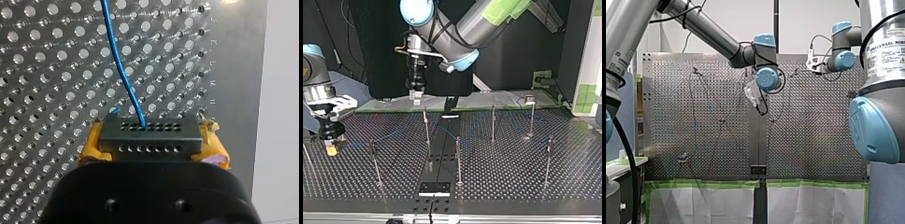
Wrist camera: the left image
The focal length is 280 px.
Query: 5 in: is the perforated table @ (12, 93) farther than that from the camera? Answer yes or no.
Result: yes
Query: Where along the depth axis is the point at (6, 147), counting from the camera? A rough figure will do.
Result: about 12 in
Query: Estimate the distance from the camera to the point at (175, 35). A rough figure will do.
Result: about 10 in
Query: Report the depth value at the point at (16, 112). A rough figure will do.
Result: about 11 in
